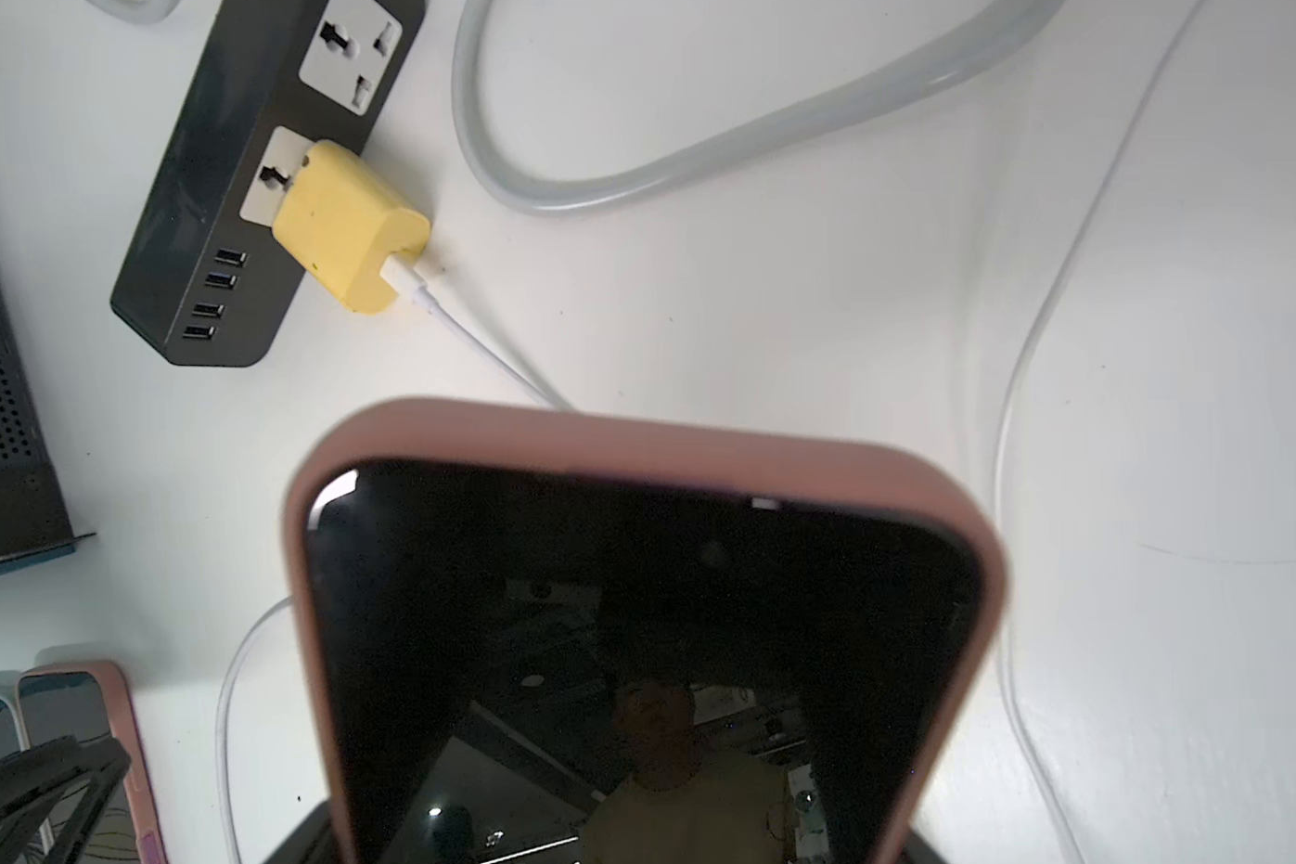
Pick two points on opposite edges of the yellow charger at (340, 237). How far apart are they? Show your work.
Physical span ≈ 4.3 cm
Edges: (309, 272), (388, 184)
Apparent span = sqrt((388 - 309)^2 + (272 - 184)^2) = 118 px
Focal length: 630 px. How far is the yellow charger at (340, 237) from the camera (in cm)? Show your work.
Depth = focal length * physical span / apparent span = 630 * 4.3 / 118 = 23.0 cm
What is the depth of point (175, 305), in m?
0.23
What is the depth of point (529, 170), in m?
0.23
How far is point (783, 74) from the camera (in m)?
0.20
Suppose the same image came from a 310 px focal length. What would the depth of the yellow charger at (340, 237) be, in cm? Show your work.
Depth = focal length * physical span / apparent span = 310 * 4.3 / 118 = 11.3 cm
